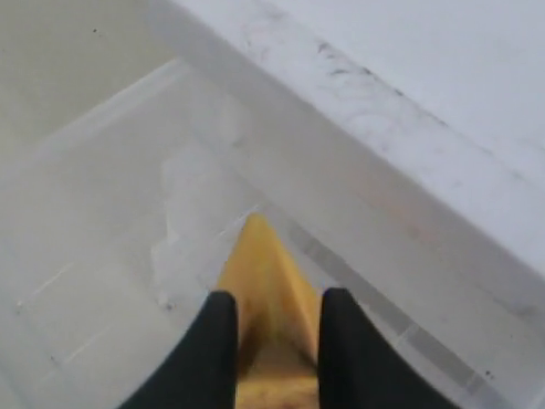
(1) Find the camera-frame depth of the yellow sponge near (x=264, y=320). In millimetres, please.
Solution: ~110 mm
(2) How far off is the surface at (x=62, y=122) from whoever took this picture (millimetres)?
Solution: ~400 mm
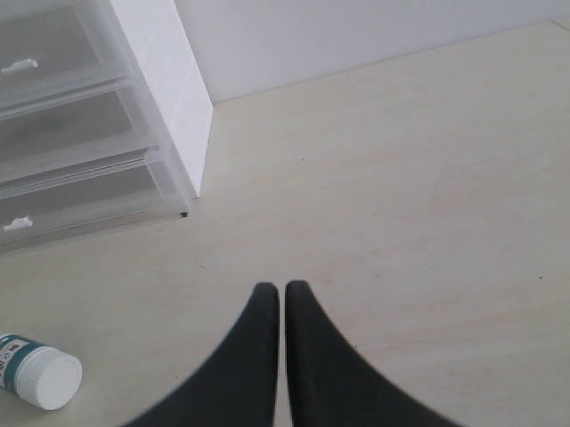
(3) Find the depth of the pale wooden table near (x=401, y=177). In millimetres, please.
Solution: ~429 mm
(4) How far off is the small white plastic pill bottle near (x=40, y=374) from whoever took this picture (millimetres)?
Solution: ~296 mm
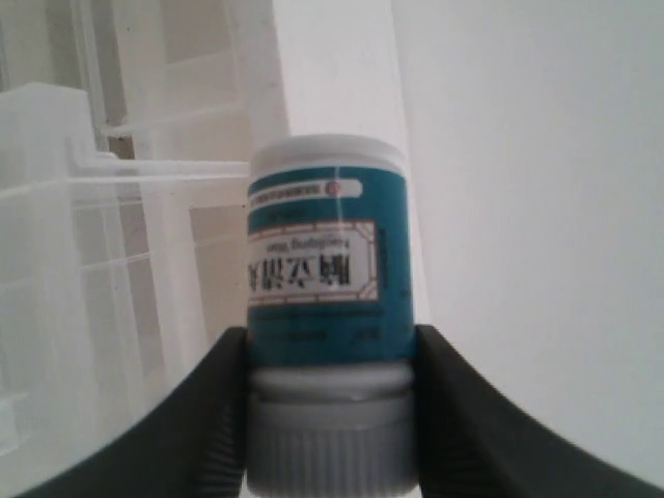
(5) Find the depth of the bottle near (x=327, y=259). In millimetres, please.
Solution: ~101 mm
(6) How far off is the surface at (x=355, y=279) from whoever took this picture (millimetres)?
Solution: ~101 mm
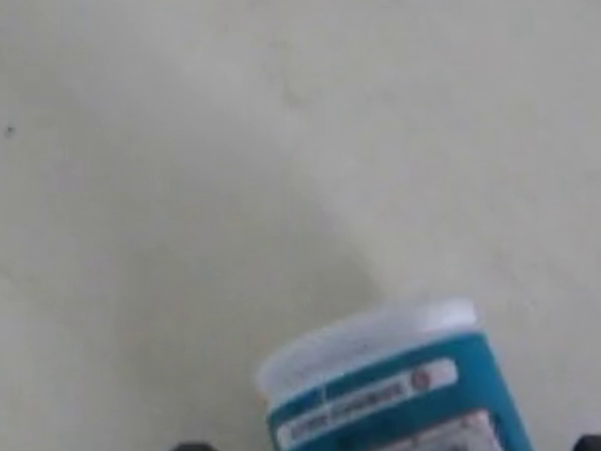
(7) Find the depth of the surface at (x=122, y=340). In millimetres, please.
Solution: ~179 mm
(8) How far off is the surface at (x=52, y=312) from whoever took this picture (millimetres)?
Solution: ~181 mm
